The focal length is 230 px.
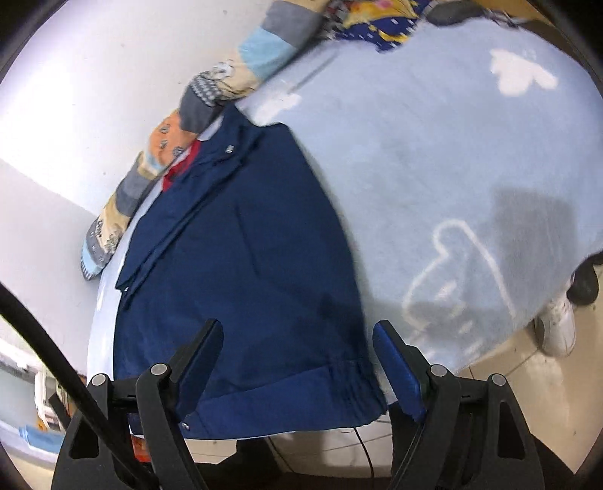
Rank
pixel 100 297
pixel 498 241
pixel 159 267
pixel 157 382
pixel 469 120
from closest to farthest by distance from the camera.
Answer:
1. pixel 157 382
2. pixel 498 241
3. pixel 469 120
4. pixel 159 267
5. pixel 100 297

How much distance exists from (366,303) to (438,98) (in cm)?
23.4

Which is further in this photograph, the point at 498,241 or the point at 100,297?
the point at 100,297

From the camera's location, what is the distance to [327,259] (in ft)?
0.615

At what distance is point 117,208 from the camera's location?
76.4 cm

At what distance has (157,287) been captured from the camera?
355mm

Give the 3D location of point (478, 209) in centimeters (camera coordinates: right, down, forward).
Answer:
(12.8, -3.5, 13.1)

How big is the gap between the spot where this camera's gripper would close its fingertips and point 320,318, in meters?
0.044

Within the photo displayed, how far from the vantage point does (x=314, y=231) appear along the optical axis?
20.5 centimetres

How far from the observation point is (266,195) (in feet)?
0.851

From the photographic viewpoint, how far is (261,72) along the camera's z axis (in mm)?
506

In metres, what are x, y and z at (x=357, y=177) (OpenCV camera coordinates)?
(0.053, -0.075, 0.205)

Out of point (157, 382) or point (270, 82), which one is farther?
point (270, 82)

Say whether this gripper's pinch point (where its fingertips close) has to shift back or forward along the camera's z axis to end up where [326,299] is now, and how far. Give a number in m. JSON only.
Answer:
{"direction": "forward", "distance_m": 0.044}

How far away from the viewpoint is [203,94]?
0.527 meters

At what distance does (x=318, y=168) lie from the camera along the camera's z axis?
0.787 ft

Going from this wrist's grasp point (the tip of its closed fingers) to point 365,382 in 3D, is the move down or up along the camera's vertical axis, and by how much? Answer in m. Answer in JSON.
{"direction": "down", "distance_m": 0.044}

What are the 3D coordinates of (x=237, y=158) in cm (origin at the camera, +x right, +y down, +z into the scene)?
(-9.7, -15.6, 33.3)

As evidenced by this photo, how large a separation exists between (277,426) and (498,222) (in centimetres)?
22.8

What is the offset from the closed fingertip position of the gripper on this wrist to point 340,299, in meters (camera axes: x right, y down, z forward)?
(0.028, -0.007, 0.039)

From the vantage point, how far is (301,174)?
24.0cm

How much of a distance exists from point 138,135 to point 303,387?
148.7 centimetres

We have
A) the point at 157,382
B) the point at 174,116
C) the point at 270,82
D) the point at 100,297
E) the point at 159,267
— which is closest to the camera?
the point at 157,382

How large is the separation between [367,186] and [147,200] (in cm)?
85.2

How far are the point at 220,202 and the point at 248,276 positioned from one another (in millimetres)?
147

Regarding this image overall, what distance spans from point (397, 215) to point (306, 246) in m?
0.080

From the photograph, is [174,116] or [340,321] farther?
[174,116]
